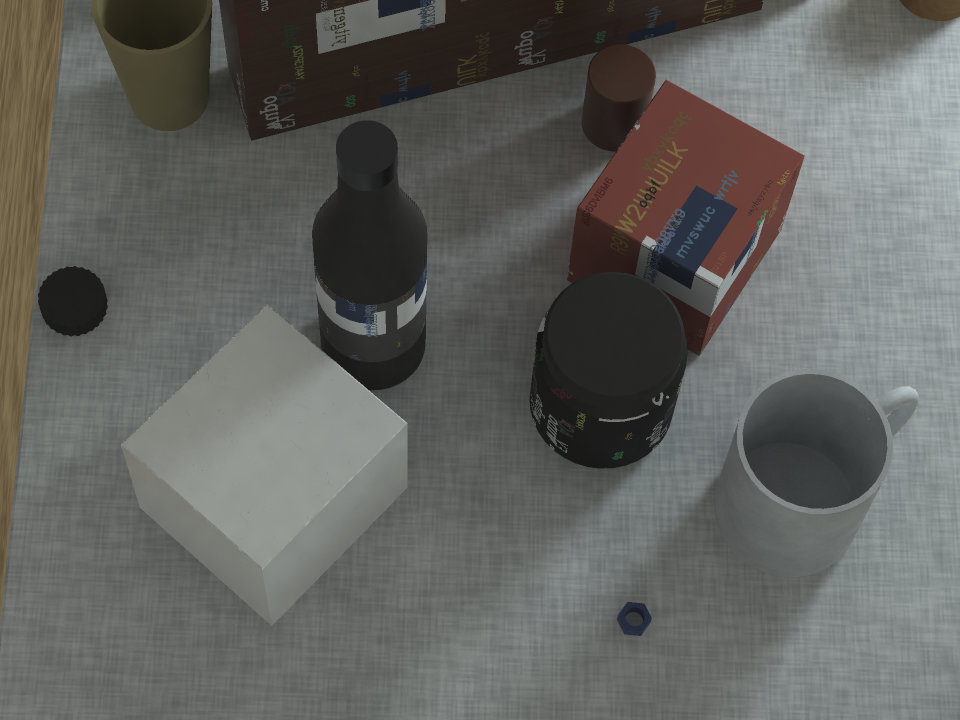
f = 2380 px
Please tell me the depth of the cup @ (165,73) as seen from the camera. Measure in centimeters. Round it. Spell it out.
One hundred thirty-four centimetres.

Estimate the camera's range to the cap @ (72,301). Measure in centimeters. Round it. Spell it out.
One hundred thirty-five centimetres.

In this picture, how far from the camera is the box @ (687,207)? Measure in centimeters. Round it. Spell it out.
One hundred thirty centimetres.

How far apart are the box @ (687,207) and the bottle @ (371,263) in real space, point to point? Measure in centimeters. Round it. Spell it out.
Nineteen centimetres.

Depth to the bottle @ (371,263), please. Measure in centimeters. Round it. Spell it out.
One hundred twenty-one centimetres.

